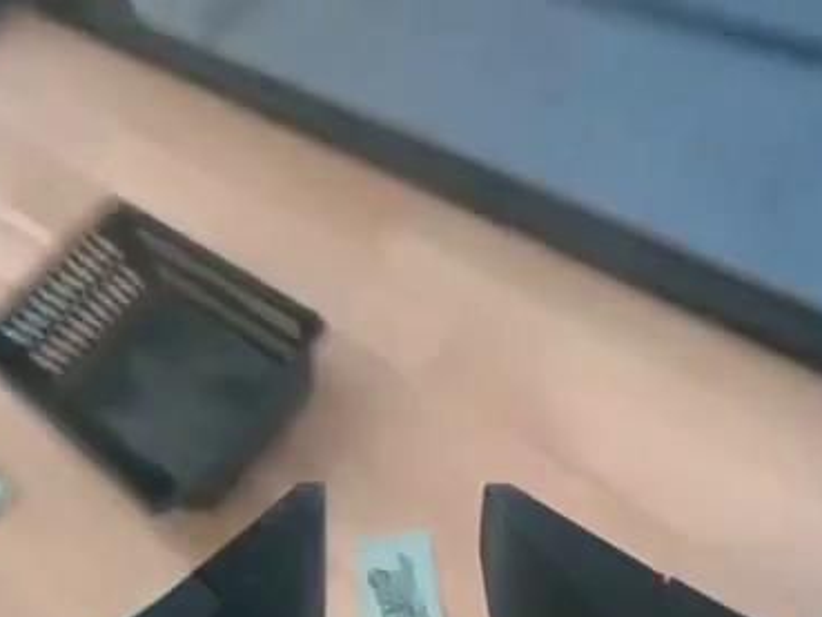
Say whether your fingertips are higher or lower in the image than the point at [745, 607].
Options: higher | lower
higher

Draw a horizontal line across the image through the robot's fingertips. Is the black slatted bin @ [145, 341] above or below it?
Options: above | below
above

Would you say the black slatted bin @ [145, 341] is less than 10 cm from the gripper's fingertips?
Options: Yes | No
No

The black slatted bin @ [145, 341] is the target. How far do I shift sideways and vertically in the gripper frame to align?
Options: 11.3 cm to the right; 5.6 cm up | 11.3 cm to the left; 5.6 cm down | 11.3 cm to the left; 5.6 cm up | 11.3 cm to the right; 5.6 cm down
11.3 cm to the left; 5.6 cm down

